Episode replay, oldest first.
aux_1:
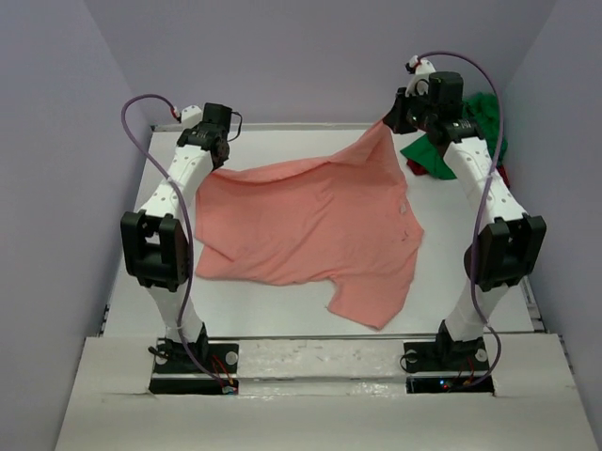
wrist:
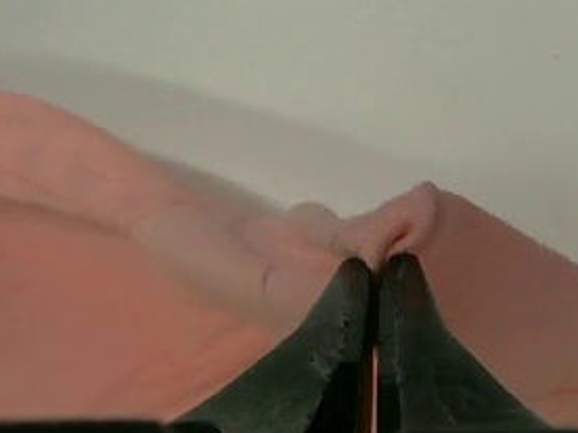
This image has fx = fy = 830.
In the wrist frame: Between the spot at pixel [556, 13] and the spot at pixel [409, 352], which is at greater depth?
The spot at pixel [556, 13]
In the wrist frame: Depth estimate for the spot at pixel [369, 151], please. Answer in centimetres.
44.0cm
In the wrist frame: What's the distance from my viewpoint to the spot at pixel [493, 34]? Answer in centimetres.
43.0cm
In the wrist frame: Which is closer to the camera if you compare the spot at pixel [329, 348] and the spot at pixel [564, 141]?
The spot at pixel [329, 348]
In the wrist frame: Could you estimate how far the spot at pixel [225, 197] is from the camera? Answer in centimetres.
46.2cm
